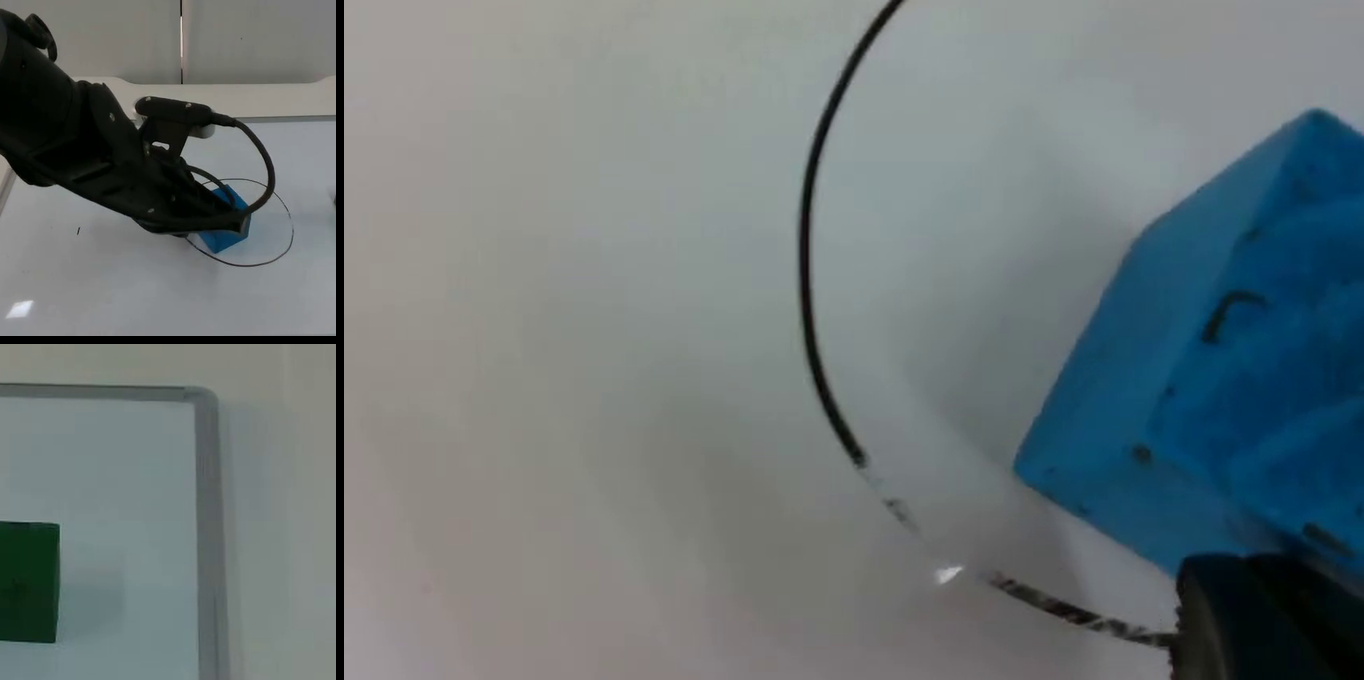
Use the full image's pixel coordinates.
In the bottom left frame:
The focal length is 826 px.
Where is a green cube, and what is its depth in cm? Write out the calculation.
Location: (14, 582)
Edges: (8, 641), (12, 523)
Span in pixels = sqrt((12 - 8)**2 + (641 - 523)**2) = 118 px
Real span ~ 6.6 cm
Depth = focal length * real span / span in pixels = 826 * 6.6 / 118 = 46.2 cm
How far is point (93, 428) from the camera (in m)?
0.58
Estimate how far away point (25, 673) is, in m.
0.45
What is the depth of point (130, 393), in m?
0.60
